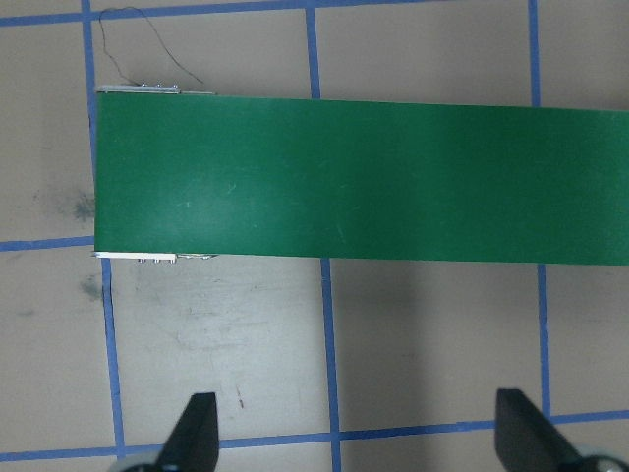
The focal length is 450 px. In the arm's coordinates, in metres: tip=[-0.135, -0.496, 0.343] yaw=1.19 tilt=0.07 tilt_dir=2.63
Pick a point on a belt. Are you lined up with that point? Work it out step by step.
Belt: pixel (345, 178)
Spot straight below the gripper: (325, 279)
Offset right in the picture ≈ 0.017 m
Offset up in the picture ≈ 0.105 m
Picture right, in the arm's axes = (cos(yaw), sin(yaw)) = (cos(1.19), sin(1.19)) = (0.372, 0.928)
Picture up, in the arm's axes = (-sin(yaw), cos(yaw)) = (-0.928, 0.372)
Move = offset right × picture right + offset up × picture up = 0.017 × (0.372, 0.928) + 0.105 × (-0.928, 0.372) = (-0.091, 0.055) m
Target = tip + move = (-0.135, -0.496) + (-0.091, 0.055) = (-0.226, -0.441) m
Length of the move = √((-0.091)² + 0.055²) = 0.106 m
Lined up (within 0.02 m)? 0.106 ≥ 0.02, so no
